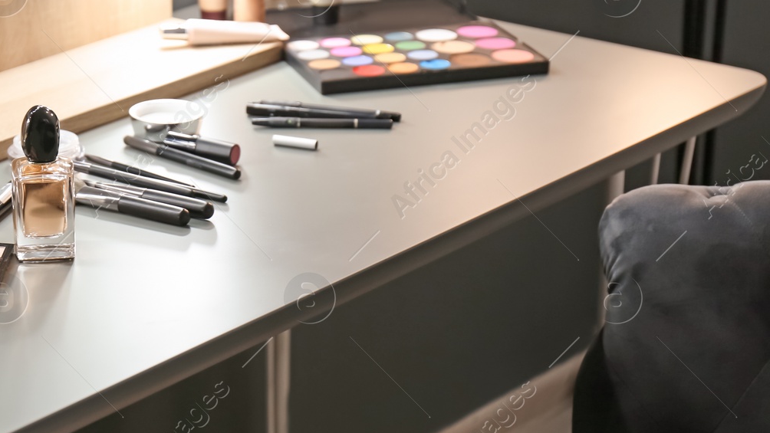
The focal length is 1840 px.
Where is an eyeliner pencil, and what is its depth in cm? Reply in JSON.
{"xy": [324, 109], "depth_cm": 145.6}
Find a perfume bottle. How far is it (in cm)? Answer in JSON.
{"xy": [43, 191], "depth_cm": 123.3}
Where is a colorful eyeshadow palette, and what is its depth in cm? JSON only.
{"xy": [402, 47], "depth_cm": 158.6}
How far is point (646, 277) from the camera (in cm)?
125.4
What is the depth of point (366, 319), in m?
1.688
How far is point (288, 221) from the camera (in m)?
1.293
